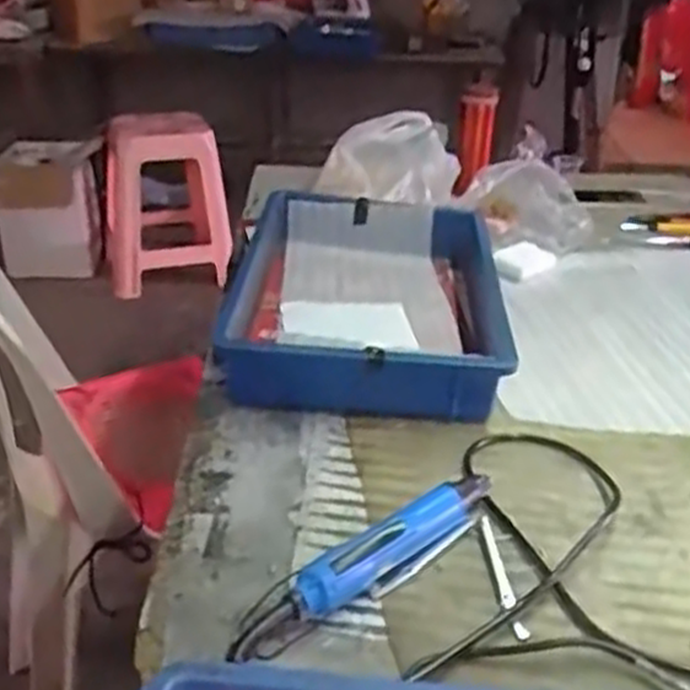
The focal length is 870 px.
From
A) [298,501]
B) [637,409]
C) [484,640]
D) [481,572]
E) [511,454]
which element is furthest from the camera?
[637,409]

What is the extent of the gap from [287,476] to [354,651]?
0.20 metres

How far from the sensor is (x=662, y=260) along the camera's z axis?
4.035 feet

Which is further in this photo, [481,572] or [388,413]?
[388,413]

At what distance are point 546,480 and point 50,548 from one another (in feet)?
2.16

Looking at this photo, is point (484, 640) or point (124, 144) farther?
point (124, 144)

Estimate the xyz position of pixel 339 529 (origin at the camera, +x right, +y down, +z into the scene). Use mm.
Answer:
(-4, 149, 710)

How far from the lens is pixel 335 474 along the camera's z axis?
78.0 cm

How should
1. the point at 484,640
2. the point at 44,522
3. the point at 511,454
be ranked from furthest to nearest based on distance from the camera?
the point at 44,522 → the point at 511,454 → the point at 484,640

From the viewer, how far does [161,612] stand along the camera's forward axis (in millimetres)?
622

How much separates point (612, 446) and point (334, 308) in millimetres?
387

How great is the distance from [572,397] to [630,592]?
0.963ft

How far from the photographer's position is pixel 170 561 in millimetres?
669

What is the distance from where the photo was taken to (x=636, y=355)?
99.6 centimetres

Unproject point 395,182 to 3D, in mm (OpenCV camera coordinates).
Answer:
(82, -261, 1386)

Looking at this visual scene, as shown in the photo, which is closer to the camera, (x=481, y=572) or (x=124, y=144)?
(x=481, y=572)

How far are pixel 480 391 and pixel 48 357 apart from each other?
2.322ft

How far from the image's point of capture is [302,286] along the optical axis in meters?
1.14

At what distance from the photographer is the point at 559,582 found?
0.66 metres

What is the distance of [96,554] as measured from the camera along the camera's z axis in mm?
1053

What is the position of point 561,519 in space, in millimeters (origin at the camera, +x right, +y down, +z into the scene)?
(181, 146, 731)

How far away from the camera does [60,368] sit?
129.2 cm

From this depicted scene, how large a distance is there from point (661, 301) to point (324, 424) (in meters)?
0.51
